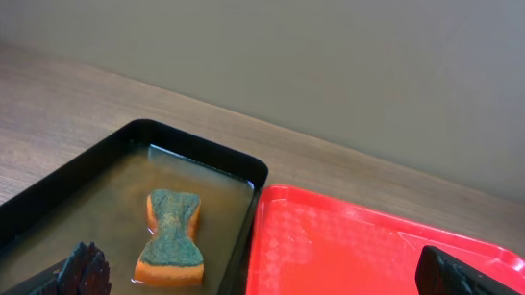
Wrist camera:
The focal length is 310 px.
What's the horizontal offset of the sponge @ <170, 261> from the tool tip in this view (centimeters)? A rough figure will do. Reply in plain English.
My estimate is 7 cm left.
How much left-right adjustment before the fingers are lined up with the tray @ <83, 206> (centimeters)? A rough figure will do. Reply in plain English.
Estimate: 18 cm left.
Along the approach axis only, how far from the fingertips to the tray @ <83, 206> (centimeters)? A rough figure will do. Reply in plain English.
18 cm ahead.
Distance from the jaw tips to the sponge @ <170, 261> along the approach axis (centimeters)? A rough figure will do. Reply in plain English.
The sponge @ <170, 261>: 12 cm.
